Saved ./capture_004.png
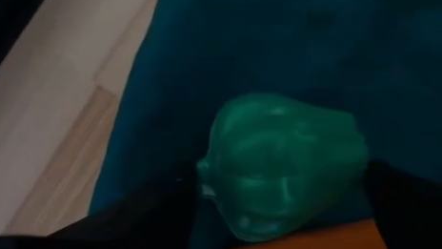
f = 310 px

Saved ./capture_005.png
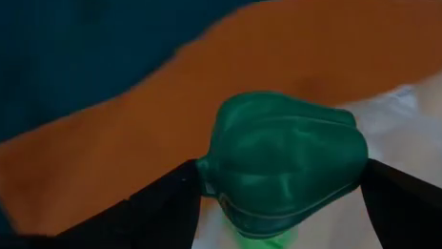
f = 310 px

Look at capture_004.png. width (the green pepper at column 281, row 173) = 5 centimetres
